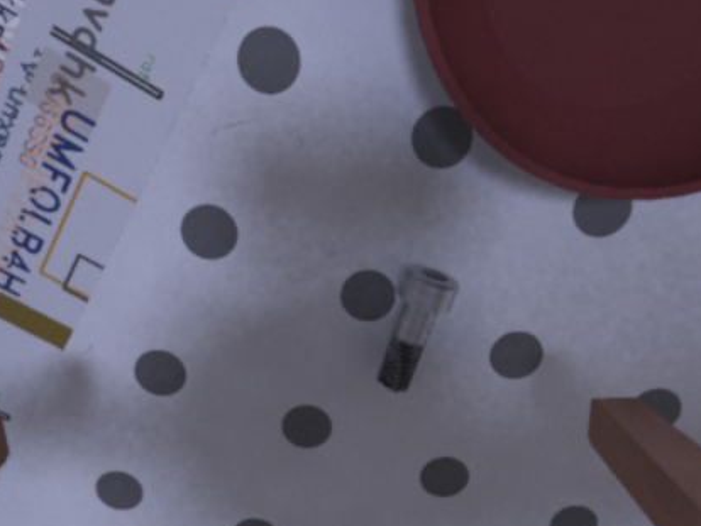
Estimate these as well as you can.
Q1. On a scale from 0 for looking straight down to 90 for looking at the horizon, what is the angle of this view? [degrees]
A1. 18°

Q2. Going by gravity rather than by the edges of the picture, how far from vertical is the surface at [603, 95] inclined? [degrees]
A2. 90°

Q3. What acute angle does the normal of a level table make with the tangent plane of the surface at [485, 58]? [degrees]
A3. 53°

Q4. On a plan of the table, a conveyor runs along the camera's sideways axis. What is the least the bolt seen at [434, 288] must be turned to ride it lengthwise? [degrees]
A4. 73°

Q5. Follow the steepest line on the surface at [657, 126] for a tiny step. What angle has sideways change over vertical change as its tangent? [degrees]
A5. 52°

